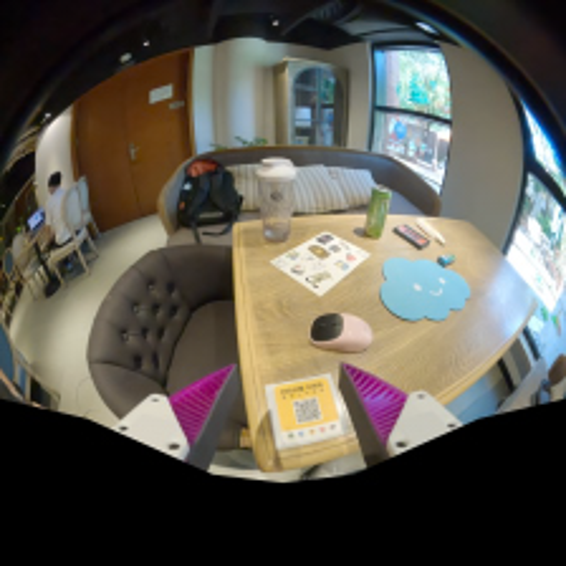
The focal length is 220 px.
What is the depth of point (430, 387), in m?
0.277
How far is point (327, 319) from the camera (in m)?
0.360
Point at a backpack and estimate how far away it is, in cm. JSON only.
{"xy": [208, 193], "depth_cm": 116.2}
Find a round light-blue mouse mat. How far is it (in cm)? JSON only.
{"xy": [428, 289], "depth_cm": 44.7}
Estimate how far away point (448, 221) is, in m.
0.790
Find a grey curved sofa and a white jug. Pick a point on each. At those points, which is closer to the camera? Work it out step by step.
Grey curved sofa: pixel (157, 299), depth ≈ 60.8 cm
White jug: pixel (276, 185), depth ≈ 46.4 cm
Depths: 46.4 < 60.8
Answer: white jug
